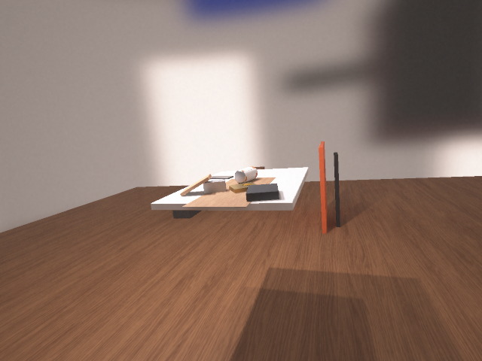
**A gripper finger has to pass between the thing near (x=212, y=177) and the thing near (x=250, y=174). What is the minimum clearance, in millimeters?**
111 mm

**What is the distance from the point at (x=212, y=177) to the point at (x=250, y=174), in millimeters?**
283 mm

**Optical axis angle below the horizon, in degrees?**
11 deg

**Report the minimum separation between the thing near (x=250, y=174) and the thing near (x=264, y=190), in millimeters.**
185 mm

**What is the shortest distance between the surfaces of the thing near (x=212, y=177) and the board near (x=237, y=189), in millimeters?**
253 mm

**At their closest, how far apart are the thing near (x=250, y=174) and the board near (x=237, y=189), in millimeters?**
58 mm

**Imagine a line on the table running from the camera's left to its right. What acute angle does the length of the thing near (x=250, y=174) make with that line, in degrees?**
56 deg

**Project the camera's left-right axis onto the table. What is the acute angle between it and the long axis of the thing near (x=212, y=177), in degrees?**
26 deg

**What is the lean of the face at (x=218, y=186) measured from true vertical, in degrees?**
0 deg

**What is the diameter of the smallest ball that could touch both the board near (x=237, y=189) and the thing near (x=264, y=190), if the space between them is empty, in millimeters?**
26 mm

